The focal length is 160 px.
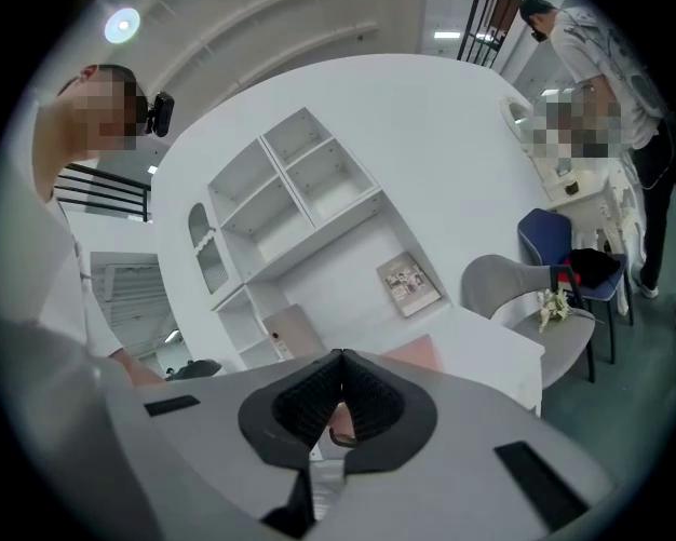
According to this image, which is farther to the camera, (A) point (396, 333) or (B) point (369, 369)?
(A) point (396, 333)

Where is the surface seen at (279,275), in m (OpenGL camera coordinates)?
(-0.330, -0.031, -0.887)

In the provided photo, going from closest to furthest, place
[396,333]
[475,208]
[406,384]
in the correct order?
1. [406,384]
2. [396,333]
3. [475,208]

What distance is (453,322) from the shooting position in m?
0.427

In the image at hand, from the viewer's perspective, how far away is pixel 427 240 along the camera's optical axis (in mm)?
744

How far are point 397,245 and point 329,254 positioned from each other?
13.73 inches

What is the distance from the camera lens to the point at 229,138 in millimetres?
990

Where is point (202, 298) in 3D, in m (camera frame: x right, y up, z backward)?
(-1.051, -0.218, -1.051)

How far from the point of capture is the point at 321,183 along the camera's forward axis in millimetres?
837

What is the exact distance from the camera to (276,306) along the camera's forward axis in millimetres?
797

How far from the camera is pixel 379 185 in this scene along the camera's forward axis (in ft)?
1.794

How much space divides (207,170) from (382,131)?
138.0cm

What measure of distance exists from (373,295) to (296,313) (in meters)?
0.404

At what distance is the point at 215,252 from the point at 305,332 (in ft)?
1.985

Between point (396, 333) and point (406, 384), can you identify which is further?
point (396, 333)

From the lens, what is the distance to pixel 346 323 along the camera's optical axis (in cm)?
83.3

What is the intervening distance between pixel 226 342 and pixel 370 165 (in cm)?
150.5

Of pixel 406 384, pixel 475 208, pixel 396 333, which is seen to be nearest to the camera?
pixel 406 384

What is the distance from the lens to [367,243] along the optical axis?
2.641 feet

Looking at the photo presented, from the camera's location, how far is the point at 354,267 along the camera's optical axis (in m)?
0.821

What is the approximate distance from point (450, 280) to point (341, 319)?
59.7 cm

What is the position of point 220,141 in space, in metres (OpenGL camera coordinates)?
(-1.017, 1.105, -1.012)

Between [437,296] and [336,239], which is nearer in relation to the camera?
[437,296]
